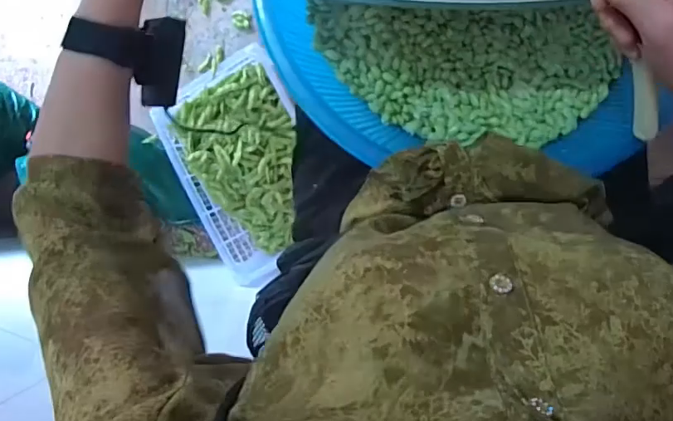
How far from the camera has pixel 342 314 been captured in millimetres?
254

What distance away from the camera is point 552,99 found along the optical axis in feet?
1.508

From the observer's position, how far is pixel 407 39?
1.550ft

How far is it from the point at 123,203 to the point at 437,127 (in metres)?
0.296

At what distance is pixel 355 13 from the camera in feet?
1.510

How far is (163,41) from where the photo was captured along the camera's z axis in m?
0.359

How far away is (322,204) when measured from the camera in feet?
1.744

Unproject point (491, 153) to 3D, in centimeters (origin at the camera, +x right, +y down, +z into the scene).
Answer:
(11.1, -3.8, 35.3)

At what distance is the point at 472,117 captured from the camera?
0.475 meters

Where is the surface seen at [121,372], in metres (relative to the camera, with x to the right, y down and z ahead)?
(-0.106, 0.086, 0.233)

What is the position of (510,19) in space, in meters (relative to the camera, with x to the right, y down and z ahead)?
(0.186, -0.195, 0.490)

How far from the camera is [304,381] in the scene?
0.228m

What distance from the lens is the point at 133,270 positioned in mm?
312
